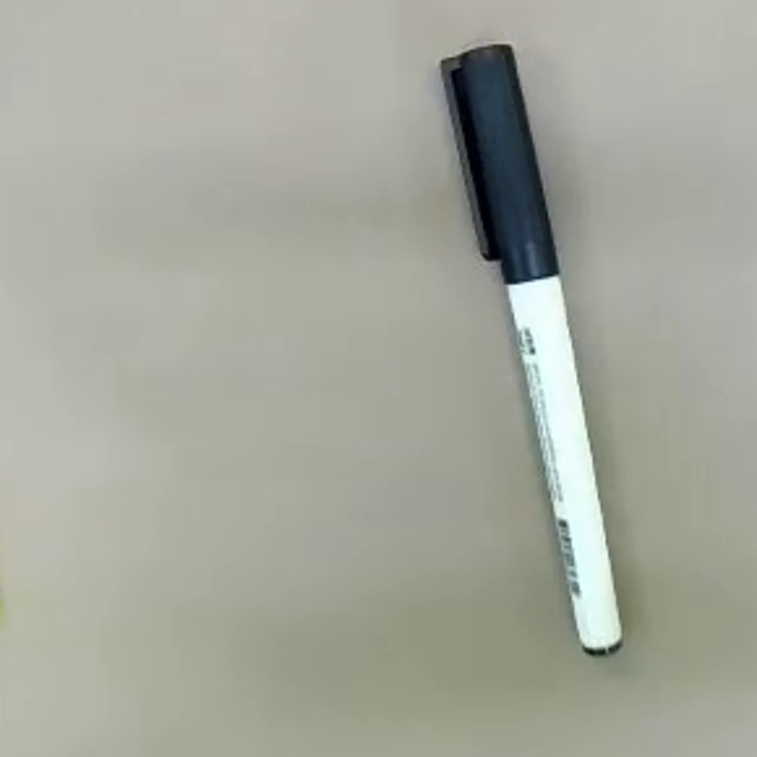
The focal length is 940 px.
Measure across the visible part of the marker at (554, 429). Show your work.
Actual span ≈ 13.8 cm
Edge pixels: (475, 51), (602, 653)
Span in the image = √((602 − 475)² + (653 − 51)²) = 615 px
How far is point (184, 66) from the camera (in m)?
0.193
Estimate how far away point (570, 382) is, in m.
0.205
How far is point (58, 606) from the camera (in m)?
0.230
